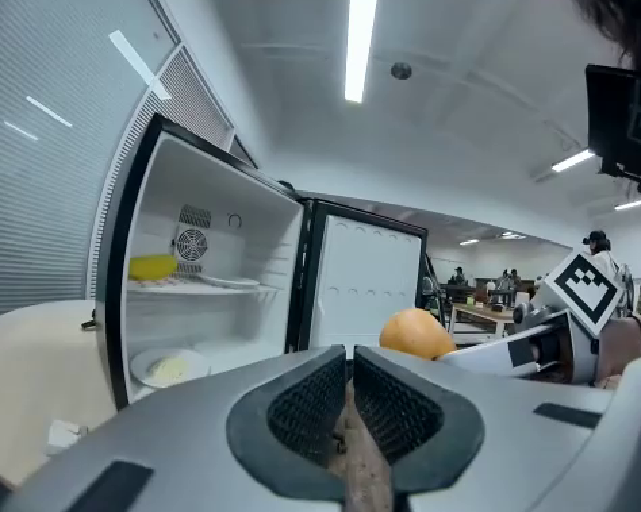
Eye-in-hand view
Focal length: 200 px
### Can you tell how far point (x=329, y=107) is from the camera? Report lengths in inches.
105.5 in

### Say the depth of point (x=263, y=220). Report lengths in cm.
60.3 cm

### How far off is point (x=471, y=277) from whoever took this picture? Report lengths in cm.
388.3 cm

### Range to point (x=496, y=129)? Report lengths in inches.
85.0 in

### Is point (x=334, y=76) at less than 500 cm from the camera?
yep

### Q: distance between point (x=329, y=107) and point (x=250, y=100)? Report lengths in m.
1.230 m

